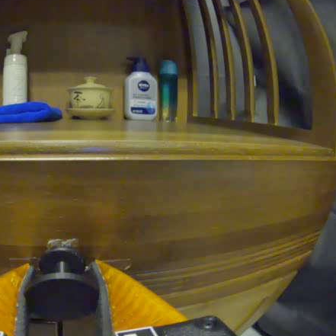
The distance from the camera to the lidded ceramic cup at (90, 97) is 38.2 cm.
When the white pump bottle at (15, 74) and pixel (195, 226) are compared by distance to the camera, the closer is pixel (195, 226).
Measured point to point, the folded blue cloth at (10, 113) and the teal bottle at (168, 88) are 31.1 cm apart.
Out of the round dark knob at (61, 283) and the folded blue cloth at (10, 113), closest to the camera is the round dark knob.
Seen from the camera, of the teal bottle at (168, 88) and pixel (151, 321) the further one is the teal bottle at (168, 88).
Between pixel (155, 217) and pixel (26, 232), the greater distance from the camera belongs to pixel (155, 217).
